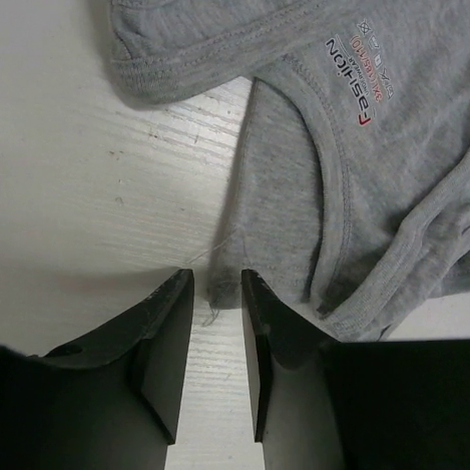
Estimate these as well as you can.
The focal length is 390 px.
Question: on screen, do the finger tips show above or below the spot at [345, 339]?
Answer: above

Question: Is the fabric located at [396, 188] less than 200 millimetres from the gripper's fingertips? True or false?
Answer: true

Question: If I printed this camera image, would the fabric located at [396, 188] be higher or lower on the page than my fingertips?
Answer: higher

